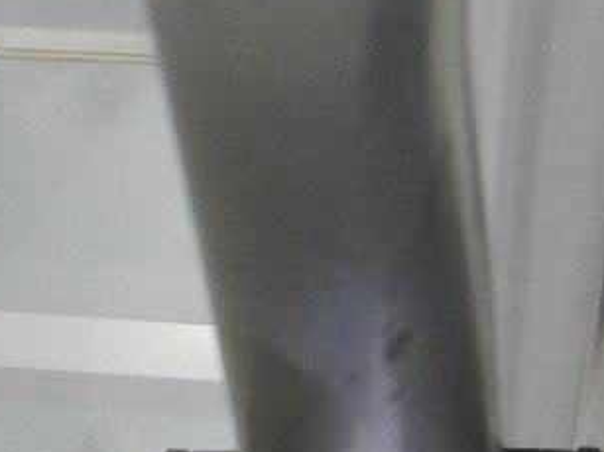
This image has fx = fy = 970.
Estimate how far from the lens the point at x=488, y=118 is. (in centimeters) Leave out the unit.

16.9

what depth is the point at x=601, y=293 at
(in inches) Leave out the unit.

7.4

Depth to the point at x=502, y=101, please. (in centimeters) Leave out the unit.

16.5

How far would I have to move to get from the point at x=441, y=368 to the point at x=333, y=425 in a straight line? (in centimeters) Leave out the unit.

0.9

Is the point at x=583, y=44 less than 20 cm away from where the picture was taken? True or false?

True.

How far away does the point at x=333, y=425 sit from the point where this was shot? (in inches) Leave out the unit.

2.8

